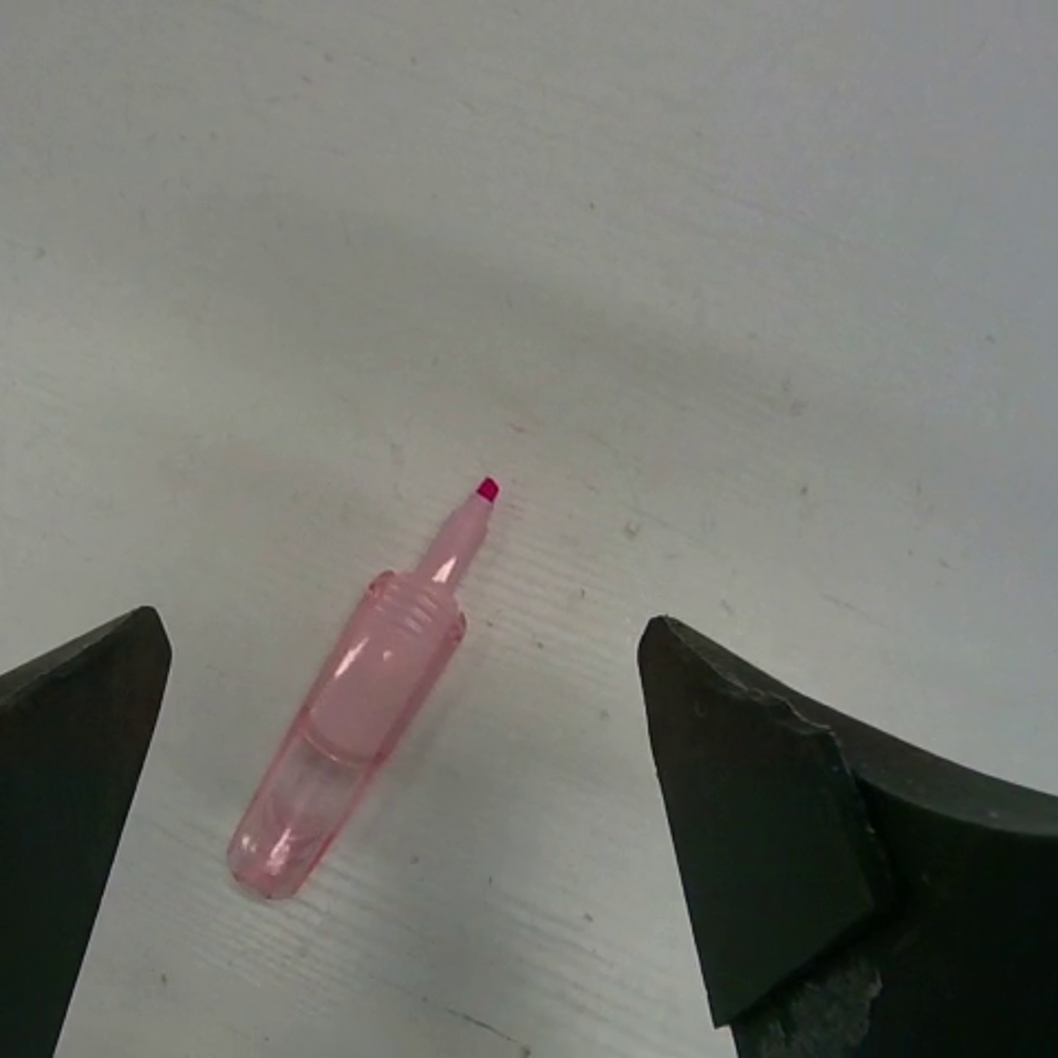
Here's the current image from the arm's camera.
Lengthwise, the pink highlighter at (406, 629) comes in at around 12 centimetres.
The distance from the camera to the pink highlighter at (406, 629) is 21 centimetres.
